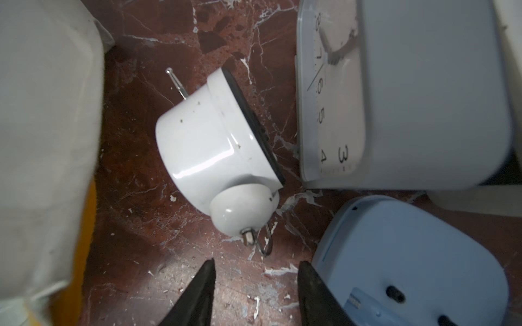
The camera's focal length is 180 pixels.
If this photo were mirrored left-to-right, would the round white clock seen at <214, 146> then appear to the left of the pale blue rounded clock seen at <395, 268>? no
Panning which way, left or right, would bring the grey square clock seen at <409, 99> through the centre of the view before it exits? right
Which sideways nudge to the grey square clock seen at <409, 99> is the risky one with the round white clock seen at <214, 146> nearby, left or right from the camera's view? left
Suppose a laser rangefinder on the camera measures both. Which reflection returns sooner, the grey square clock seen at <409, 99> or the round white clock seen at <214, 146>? the grey square clock
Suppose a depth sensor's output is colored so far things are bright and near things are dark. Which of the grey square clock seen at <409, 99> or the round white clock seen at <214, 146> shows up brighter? the round white clock
